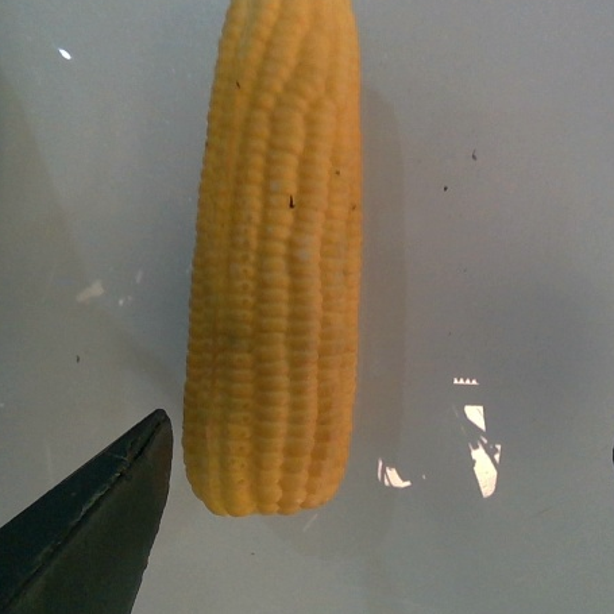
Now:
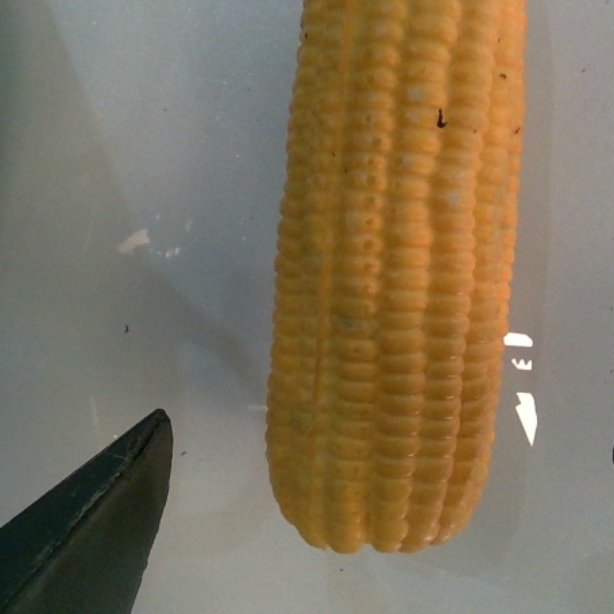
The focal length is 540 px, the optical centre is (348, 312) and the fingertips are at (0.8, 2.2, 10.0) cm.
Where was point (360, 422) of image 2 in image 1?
[243, 413]
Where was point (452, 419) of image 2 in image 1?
[310, 409]
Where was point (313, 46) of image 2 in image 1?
[210, 151]
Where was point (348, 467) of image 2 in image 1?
[236, 446]
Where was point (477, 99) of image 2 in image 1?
[317, 188]
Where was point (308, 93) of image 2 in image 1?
[207, 183]
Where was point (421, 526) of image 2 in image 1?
[292, 492]
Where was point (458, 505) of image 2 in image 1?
[319, 475]
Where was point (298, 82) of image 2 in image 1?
[202, 175]
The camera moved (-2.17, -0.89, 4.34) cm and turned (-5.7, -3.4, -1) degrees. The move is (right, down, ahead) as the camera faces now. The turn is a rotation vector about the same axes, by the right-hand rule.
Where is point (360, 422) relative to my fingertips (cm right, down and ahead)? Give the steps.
In image 1: (243, 413)
Lens distortion: small
Corrected for the turn = (243, 413) rotated by (5.7, 3.4, 1) degrees = (276, 356)
Disparity in x = 276 - 360 = -84 px
Pixels from centre = 276 - 348 = -72 px
Depth = (focal length × move right - pixels from centre × move ahead) / disparity = (540 × (-2.17) - (-72) × 4.34) / (-84) = (-1171.8 - (-312.48)) / (-84) = -859.32 / (-84) = 10.2 cm
Right of the camera = (x - centre x) × depth / focal length = (360 - 348) × 10.2 / 540 = 0.2 cm
Down from the camera = (y - centre y) × depth / focal length = (422 - 312) × 10.2 / 540 = 2.1 cm
Offset = (right, down, depth) - fingertips = (0.2, 2.1, 10.2) - (0.8, 2.2, 10.0) = (-0.6, -0.1, 0.2) cm
Between the fingers? yes
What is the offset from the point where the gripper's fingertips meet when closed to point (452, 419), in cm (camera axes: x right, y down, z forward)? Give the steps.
In image 1: (310, 409)
Lens distortion: small
Corrected for the turn = (310, 409) rotated by (5.7, 3.4, 1) degrees = (341, 354)
Disparity in x = 341 - 452 = -111 px
Pixels from centre = 341 - 348 = -7 px
Depth = (focal length × move right - pixels from centre × move ahead) / disparity = (540 × (-2.17) - (-7) × 4.34) / (-111) = (-1171.8 - (-30.38)) / (-111) = -1141.42 / (-111) = 10.3 cm
Right of the camera = (x - centre x) × depth / focal length = (452 - 348) × 10.3 / 540 = 2.0 cm
Down from the camera = (y - centre y) × depth / focal length = (419 - 312) × 10.3 / 540 = 2.0 cm
Offset = (right, down, depth) - fingertips = (2.0, 2.0, 10.3) - (0.8, 2.2, 10.0) = (1.2, -0.2, 0.3) cm
Between the fingers? yes
